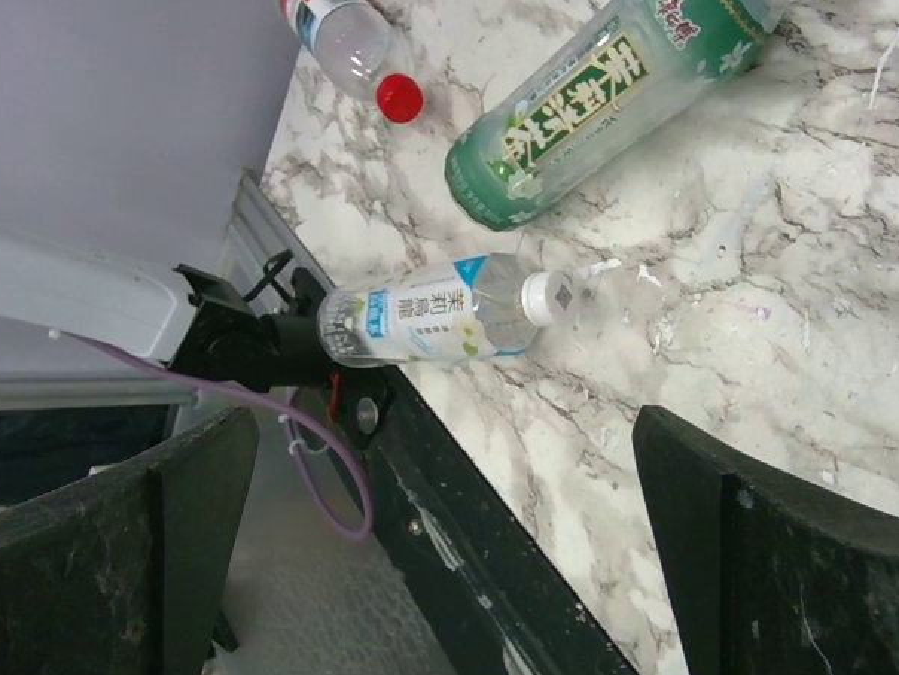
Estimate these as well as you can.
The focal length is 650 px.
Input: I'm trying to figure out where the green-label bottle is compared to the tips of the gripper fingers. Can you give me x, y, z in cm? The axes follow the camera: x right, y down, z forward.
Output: (9.3, -14.5, 12.3)
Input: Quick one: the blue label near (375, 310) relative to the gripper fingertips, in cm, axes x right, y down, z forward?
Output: (-5.6, -3.6, 27.8)
